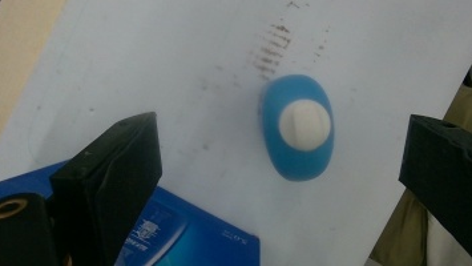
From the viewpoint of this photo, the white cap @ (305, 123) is 0.176 metres away.
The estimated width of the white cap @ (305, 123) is 0.032 metres.
